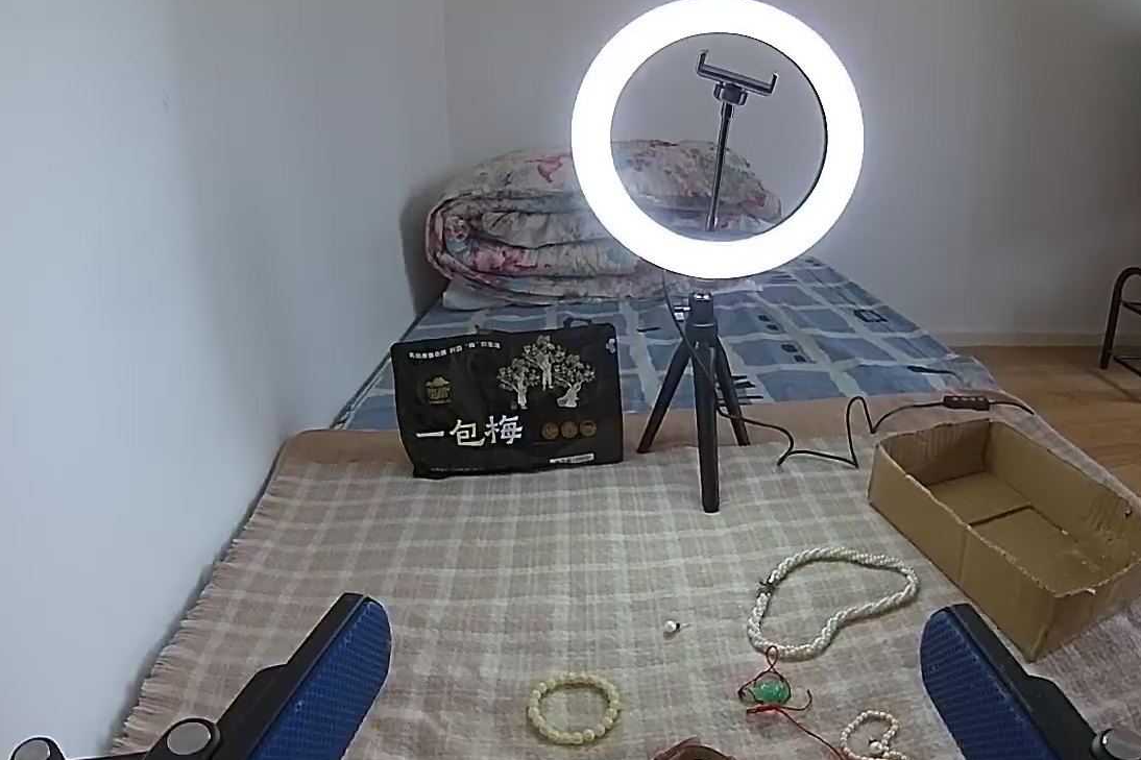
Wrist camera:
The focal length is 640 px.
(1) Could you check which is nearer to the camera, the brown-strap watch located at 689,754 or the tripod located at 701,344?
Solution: The brown-strap watch.
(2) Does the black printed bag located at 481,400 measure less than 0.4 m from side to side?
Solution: Yep.
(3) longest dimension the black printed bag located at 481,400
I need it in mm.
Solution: Around 232 mm.
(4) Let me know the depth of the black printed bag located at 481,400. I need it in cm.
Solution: Around 63.9 cm.
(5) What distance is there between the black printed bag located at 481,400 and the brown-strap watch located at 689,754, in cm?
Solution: Around 41.7 cm.
